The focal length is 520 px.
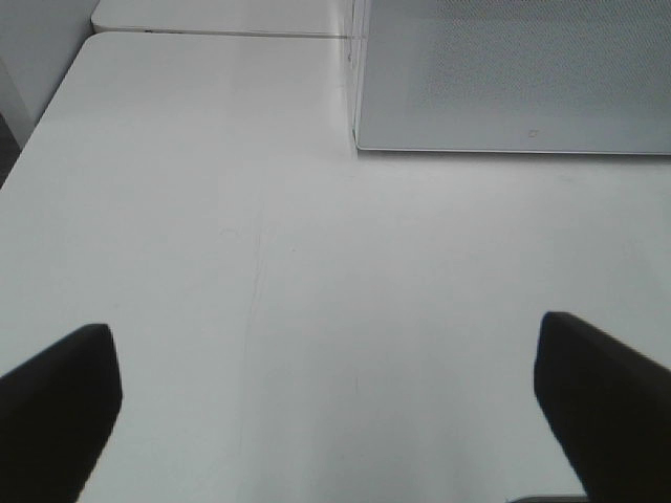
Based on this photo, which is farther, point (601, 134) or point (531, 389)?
point (601, 134)

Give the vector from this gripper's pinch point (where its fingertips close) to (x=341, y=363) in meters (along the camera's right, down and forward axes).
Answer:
(0.006, 0.070, 0.271)

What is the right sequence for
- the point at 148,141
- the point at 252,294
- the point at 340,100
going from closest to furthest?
the point at 252,294 < the point at 148,141 < the point at 340,100

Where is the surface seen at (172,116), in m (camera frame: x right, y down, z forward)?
(-0.181, -0.126, 0.585)

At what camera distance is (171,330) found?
406 mm

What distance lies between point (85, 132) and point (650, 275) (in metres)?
0.57

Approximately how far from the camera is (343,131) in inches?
22.57

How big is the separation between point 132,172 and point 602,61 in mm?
454

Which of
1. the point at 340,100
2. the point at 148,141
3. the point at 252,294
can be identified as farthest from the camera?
the point at 340,100

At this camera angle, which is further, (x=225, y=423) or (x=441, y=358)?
(x=441, y=358)

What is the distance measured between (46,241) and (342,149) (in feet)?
0.97

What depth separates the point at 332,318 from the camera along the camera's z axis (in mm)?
417

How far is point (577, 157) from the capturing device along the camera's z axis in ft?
1.80

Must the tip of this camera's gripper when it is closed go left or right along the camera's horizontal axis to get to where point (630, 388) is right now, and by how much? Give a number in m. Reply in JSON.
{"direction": "right", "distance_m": 0.051}

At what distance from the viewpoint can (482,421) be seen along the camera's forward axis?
0.36 m

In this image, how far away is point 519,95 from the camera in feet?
1.61

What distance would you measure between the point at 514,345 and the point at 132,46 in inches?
23.11

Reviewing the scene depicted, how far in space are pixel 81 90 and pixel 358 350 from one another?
1.505 ft

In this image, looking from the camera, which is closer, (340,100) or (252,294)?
(252,294)

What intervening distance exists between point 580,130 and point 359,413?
14.12 inches

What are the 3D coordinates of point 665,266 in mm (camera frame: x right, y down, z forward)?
(290, 33, 457)

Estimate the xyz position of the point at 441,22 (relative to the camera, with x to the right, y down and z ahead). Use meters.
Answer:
(0.090, -0.172, 0.433)

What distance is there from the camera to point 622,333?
413 mm

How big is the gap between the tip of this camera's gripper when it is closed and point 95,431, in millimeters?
52

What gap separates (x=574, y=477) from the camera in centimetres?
34.2

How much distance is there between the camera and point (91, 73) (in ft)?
2.09

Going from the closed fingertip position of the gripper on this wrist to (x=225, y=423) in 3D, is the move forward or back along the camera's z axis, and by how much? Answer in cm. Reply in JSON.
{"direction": "forward", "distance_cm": 23.9}
